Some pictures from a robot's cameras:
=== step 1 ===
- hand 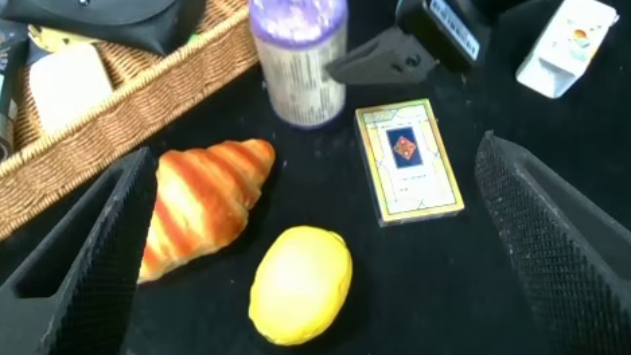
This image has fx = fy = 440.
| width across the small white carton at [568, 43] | 0.045 m |
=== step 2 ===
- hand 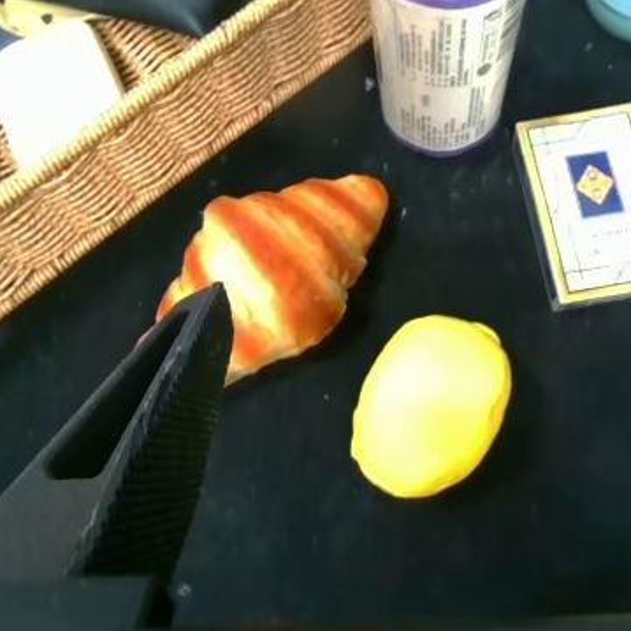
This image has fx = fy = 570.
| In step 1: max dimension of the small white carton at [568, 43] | 0.089 m |
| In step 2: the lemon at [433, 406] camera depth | 0.219 m |
